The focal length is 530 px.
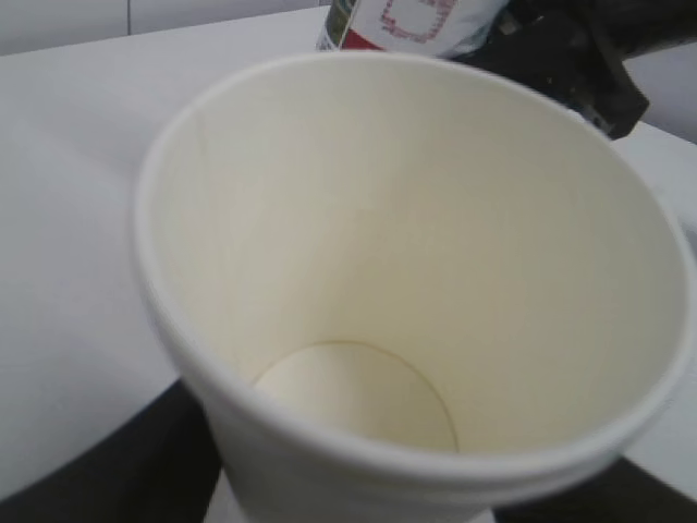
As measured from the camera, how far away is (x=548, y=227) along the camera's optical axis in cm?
9.3

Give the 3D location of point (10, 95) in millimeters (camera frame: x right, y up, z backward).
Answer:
(-224, 98, -358)

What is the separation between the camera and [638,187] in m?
0.076

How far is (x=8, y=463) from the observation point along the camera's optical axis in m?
0.176

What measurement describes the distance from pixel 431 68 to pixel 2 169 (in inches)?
11.30

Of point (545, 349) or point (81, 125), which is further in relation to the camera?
point (81, 125)

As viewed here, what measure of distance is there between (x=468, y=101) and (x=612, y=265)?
0.119 feet

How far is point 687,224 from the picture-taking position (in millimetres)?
444

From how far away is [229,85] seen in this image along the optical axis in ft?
0.258

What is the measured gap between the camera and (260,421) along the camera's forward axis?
54 millimetres

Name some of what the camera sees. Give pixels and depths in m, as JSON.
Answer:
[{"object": "cup", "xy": [414, 274], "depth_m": 0.123}]

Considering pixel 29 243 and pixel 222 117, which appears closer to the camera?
pixel 222 117

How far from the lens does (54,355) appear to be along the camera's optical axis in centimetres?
21.1

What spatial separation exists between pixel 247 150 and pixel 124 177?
256 millimetres

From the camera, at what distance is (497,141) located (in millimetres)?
95

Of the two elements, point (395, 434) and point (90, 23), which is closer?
point (395, 434)

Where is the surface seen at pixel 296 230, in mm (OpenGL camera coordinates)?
(-11, 3, -110)

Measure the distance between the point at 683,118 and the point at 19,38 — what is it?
0.702 metres
